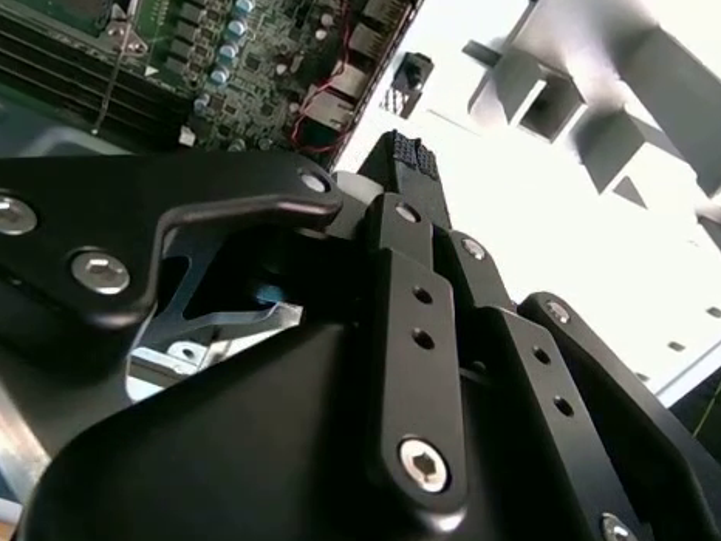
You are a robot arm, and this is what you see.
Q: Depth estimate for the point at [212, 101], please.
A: The camera is 13.7 in from the point at [212, 101].
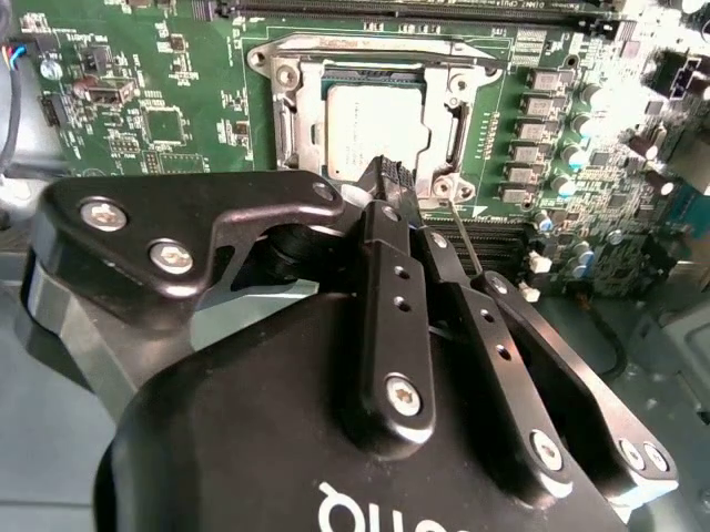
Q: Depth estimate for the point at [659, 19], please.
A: The camera is 6.6 in from the point at [659, 19].
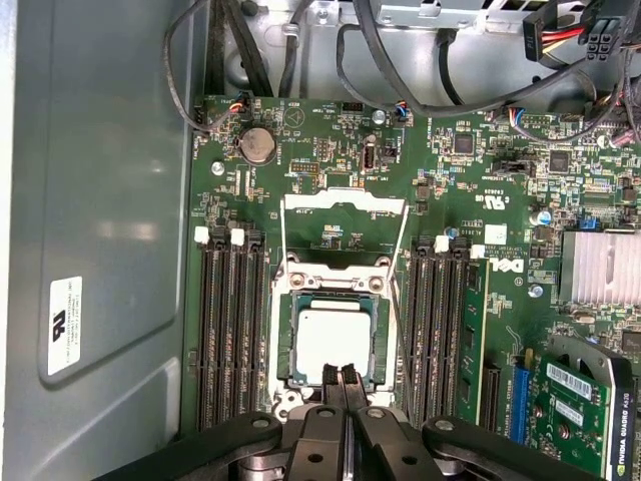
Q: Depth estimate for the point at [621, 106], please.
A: The camera is 9.2 in from the point at [621, 106].
